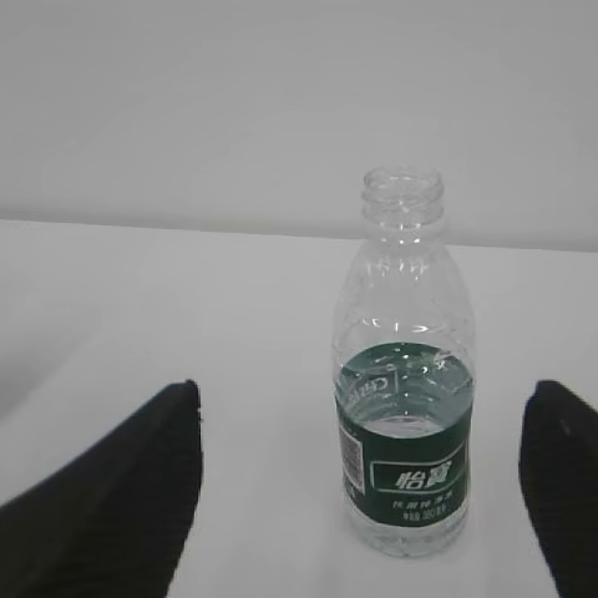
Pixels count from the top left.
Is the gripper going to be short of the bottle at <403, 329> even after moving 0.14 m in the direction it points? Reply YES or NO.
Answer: NO
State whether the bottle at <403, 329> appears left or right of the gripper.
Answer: right
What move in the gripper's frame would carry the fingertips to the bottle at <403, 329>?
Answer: right: 0.019 m, down: 0.040 m, forward: 0.102 m
